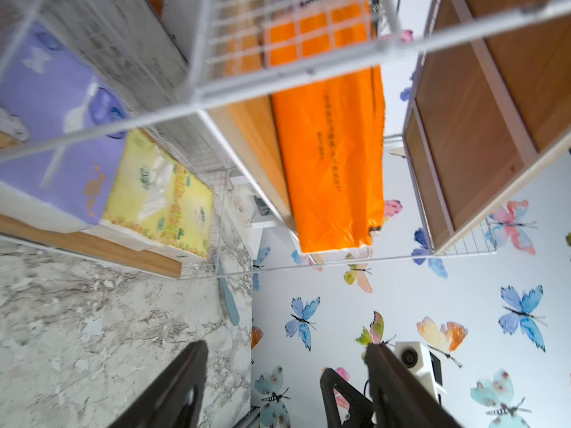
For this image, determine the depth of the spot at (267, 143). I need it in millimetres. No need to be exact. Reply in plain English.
171 mm.

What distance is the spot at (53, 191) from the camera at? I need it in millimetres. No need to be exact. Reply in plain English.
That's 183 mm.

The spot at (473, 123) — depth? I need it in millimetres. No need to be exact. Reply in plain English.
Roughly 216 mm from the viewpoint.

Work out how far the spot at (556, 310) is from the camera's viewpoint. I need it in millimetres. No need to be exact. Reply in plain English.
I'd estimate 580 mm.

